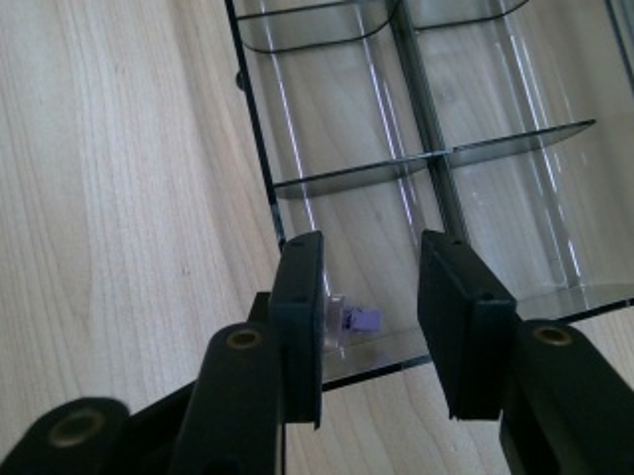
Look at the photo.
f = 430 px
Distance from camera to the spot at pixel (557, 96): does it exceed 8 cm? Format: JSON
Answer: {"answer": true}
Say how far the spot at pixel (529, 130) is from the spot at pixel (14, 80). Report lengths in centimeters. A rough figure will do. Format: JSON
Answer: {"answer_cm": 20}
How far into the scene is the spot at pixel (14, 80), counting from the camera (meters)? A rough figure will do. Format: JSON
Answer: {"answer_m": 0.16}
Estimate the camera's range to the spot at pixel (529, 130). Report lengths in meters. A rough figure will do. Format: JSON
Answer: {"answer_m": 0.18}
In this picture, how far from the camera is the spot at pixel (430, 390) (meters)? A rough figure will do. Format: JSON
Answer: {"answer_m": 0.17}
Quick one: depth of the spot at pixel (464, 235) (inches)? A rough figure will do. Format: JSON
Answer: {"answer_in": 6}
